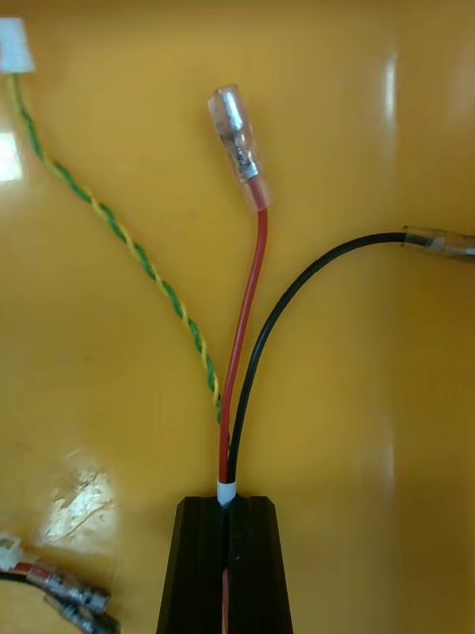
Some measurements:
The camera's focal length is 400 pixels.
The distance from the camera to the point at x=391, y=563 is 11 cm.
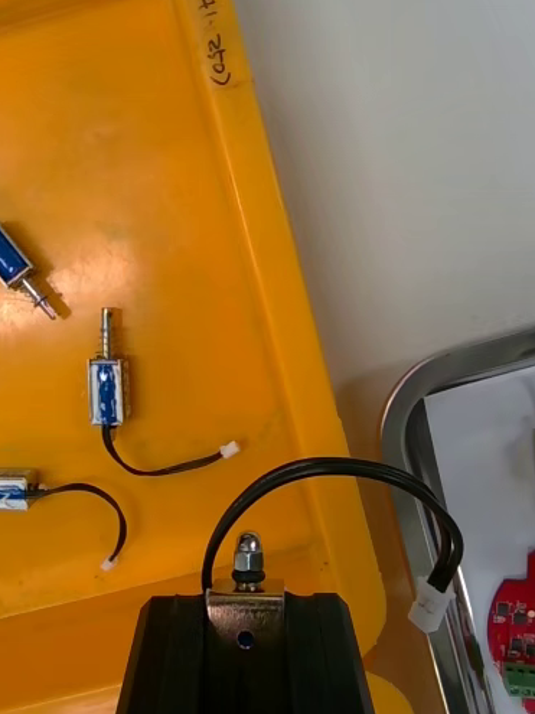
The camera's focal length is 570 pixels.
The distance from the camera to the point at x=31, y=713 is 22 cm.
